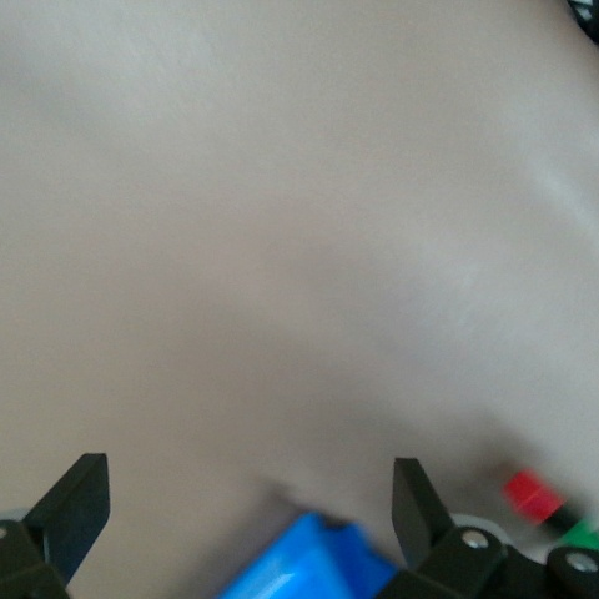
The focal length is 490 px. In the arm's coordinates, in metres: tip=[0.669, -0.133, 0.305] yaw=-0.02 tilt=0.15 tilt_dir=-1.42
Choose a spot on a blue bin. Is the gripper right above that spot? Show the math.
Blue bin: pixel (316, 562)
Where the gripper would land: (262, 293)
Gap right in the picture ≈ 0.045 m
Gap up in the picture ≈ -0.258 m
Picture right, in the arm's axes = (cos(yaw), sin(yaw)) = (cos(-0.02), sin(-0.02)) = (1.000, -0.020)
Picture up, in the arm's axes = (-sin(yaw), cos(yaw)) = (0.020, 1.000)
Move = gap right × picture right + gap up × picture up = 0.045 × (1.000, -0.020) + (-0.258) × (0.020, 1.000) = (0.040, -0.259) m
New position = tip + move = (0.669, -0.133) + (0.040, -0.259) = (0.709, -0.392) m
Distance to move = √(0.040² + (-0.259)²) = 0.262 m
Lined up (within 0.02 m)? 0.262 ≥ 0.02, so no
